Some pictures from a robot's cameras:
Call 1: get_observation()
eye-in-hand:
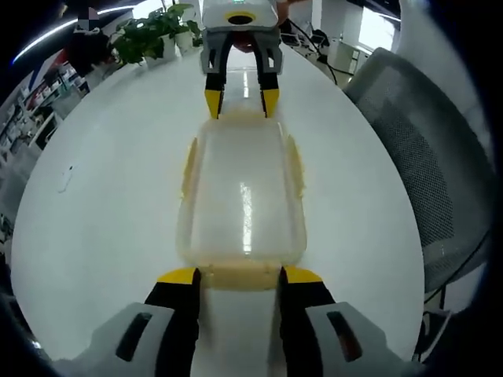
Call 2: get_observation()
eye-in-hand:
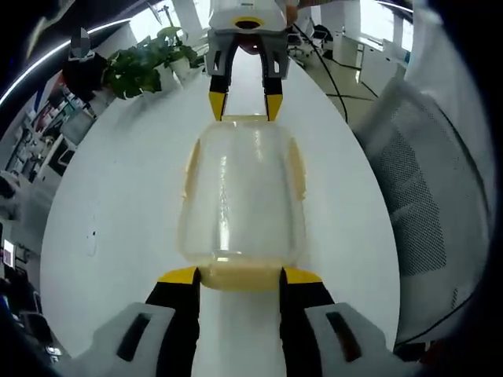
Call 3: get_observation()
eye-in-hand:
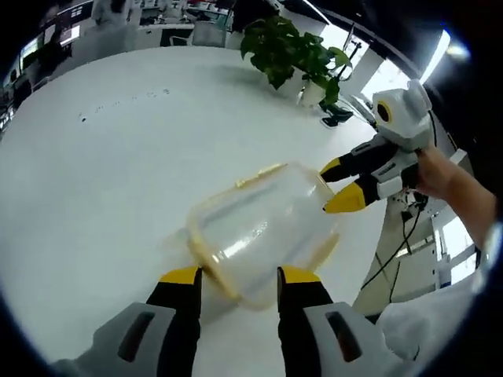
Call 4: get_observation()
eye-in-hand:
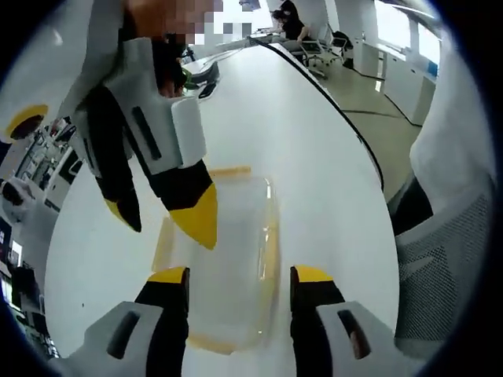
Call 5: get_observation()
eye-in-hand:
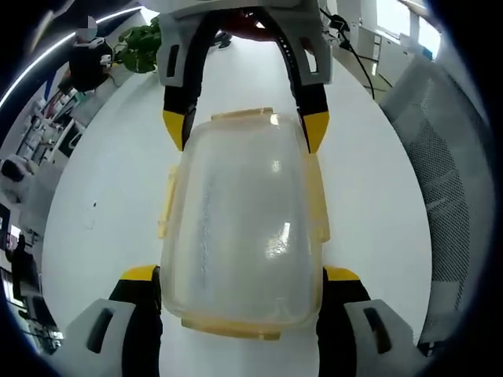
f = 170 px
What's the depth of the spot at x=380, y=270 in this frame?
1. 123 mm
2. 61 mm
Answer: 1. 123 mm
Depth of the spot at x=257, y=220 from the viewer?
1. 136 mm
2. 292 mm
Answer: 1. 136 mm
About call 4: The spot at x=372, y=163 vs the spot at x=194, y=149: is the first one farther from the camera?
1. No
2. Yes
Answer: 2. Yes
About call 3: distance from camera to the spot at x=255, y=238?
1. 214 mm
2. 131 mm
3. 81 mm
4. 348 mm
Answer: 1. 214 mm
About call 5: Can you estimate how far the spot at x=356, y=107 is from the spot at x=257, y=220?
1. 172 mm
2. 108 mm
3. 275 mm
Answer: 3. 275 mm
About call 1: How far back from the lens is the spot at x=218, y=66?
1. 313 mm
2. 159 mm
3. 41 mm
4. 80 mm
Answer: 2. 159 mm
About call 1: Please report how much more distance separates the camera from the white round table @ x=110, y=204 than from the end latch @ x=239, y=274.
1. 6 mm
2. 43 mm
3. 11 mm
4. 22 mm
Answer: 2. 43 mm
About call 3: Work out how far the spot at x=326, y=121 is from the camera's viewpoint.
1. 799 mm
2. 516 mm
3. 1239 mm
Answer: 2. 516 mm
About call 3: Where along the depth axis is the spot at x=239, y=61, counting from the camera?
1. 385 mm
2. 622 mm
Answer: 2. 622 mm
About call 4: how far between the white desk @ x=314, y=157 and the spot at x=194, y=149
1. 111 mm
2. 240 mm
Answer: 2. 240 mm
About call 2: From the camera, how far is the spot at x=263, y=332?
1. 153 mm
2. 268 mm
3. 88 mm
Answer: 1. 153 mm
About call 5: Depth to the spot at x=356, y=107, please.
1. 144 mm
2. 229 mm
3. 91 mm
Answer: 2. 229 mm
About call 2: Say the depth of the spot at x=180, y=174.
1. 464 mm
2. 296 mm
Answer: 2. 296 mm
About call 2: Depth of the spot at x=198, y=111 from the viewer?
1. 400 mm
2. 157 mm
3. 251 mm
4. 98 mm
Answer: 1. 400 mm
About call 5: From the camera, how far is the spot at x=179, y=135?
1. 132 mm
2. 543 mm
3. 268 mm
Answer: 1. 132 mm
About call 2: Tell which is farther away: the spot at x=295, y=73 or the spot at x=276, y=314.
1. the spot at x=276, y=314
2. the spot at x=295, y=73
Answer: 2. the spot at x=295, y=73
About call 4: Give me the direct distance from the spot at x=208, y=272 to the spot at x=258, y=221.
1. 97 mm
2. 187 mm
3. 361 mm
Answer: 1. 97 mm
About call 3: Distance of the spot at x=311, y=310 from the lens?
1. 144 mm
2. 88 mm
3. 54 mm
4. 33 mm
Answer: 3. 54 mm
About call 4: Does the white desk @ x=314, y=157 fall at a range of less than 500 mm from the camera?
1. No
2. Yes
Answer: 2. Yes
